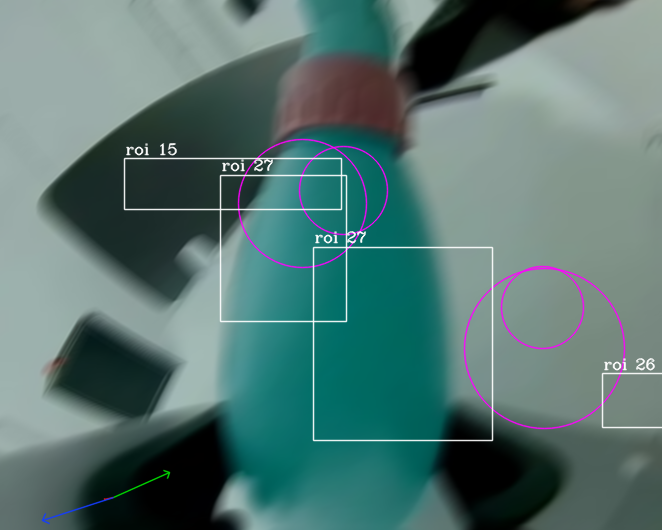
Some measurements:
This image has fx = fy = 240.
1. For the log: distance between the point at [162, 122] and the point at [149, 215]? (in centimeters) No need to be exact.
14cm
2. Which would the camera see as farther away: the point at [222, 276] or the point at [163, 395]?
the point at [222, 276]
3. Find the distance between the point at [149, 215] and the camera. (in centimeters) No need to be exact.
29cm
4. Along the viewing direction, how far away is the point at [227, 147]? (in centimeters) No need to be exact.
39cm
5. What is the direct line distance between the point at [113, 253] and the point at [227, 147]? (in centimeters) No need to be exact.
25cm
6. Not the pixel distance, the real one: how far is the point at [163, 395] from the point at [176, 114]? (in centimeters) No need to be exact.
39cm
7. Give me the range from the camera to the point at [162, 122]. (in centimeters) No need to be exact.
29cm
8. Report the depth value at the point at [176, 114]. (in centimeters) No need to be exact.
31cm
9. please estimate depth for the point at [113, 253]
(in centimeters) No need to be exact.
25cm
